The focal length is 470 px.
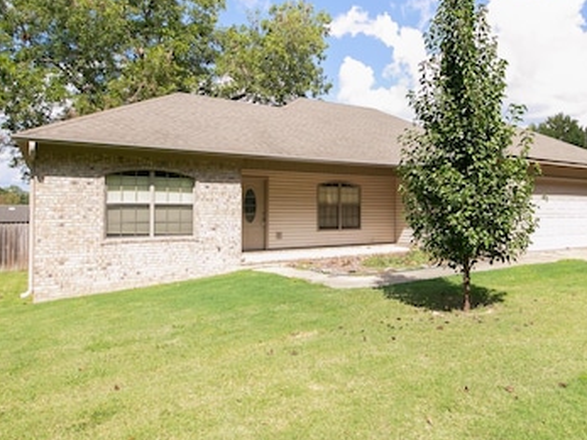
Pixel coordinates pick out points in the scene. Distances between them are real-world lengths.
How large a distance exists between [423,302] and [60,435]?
18.3 feet

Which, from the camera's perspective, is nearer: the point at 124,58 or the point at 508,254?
the point at 508,254

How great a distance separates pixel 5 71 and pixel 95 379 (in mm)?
21204

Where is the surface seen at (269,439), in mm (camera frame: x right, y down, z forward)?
(-155, 1658, 3671)

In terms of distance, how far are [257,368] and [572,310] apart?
4.93m

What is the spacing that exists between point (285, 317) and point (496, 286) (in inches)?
175

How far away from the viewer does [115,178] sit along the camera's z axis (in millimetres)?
11072

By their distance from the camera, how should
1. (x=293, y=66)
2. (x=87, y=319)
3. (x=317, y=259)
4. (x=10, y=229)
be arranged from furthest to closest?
(x=293, y=66), (x=10, y=229), (x=317, y=259), (x=87, y=319)

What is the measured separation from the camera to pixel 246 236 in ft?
46.3

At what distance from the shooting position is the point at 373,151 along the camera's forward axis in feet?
47.8

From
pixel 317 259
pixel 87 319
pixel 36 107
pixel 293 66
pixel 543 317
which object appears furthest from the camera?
pixel 293 66

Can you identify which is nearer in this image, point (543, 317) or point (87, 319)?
point (543, 317)

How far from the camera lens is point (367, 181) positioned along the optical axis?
50.6 ft

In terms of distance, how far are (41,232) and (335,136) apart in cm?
856

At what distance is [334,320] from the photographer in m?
6.91

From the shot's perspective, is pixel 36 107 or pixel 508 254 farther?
pixel 36 107

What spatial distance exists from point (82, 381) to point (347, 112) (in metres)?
14.6

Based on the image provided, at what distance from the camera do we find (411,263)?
480 inches

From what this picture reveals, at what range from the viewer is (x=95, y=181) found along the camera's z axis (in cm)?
1083

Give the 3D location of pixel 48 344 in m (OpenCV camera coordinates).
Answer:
(-3.25, 1.67, 6.87)

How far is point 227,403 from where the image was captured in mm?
4377

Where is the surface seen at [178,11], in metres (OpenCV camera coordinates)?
(-5.88, -11.01, 25.29)

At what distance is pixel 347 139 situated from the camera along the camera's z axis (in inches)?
593
